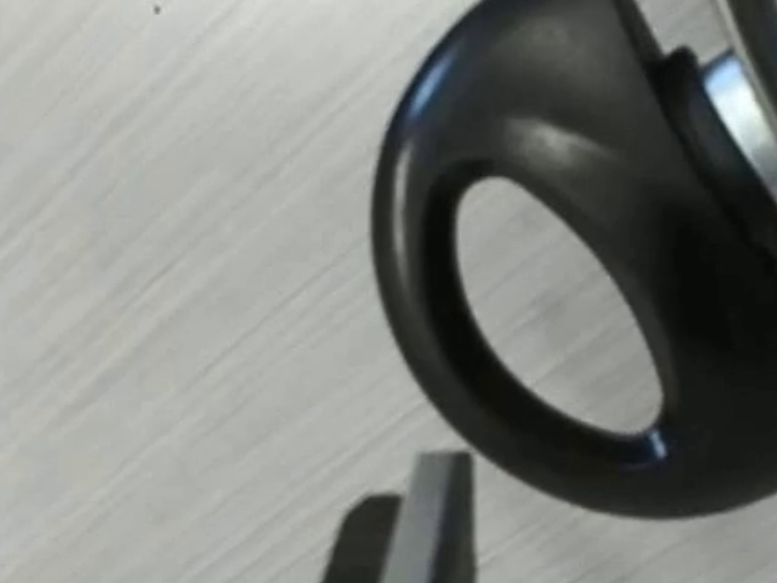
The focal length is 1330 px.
- Determine whether the handle is wider than 0.9 in.
- Yes
- Tell me the distance from the camera to the handle.
- That's 7.1 in.
